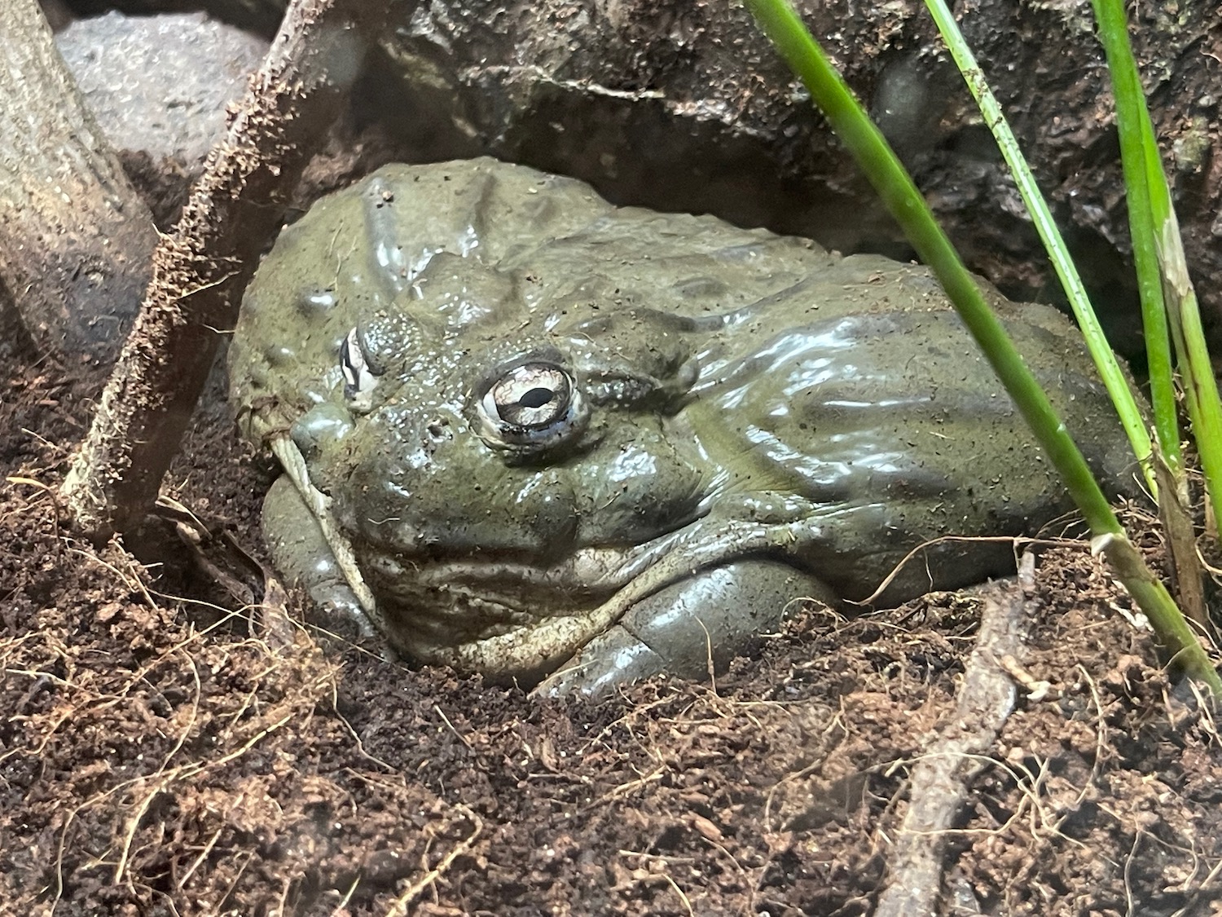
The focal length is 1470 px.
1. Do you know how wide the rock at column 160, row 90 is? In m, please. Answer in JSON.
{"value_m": 0.050}
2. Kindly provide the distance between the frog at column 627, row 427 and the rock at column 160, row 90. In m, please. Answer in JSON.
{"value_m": 0.178}
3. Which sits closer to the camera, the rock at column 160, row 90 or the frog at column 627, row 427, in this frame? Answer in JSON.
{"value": "frog"}
